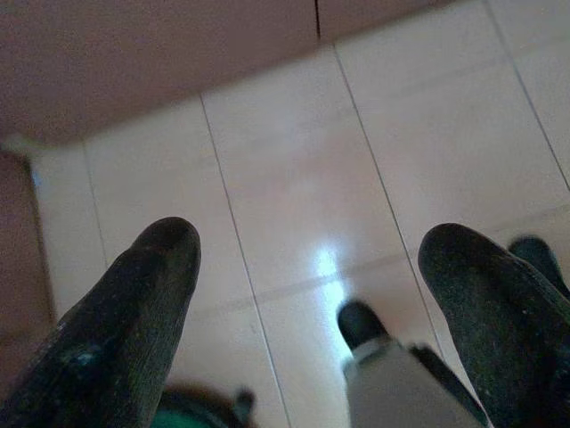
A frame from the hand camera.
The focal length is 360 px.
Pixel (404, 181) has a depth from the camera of 64.8 centimeters.
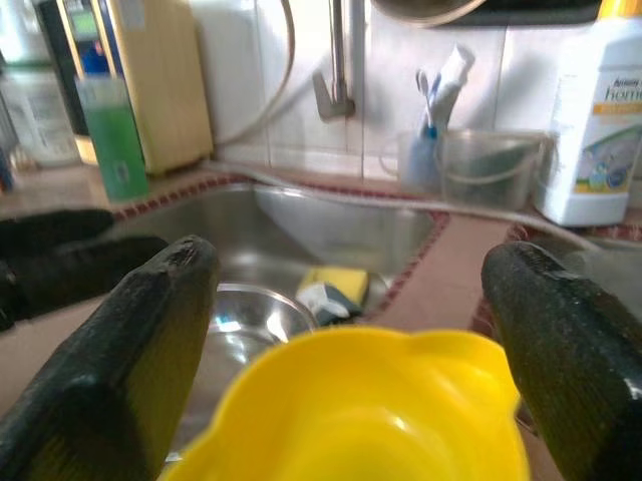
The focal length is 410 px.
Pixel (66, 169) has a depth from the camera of 80.0 centimeters.
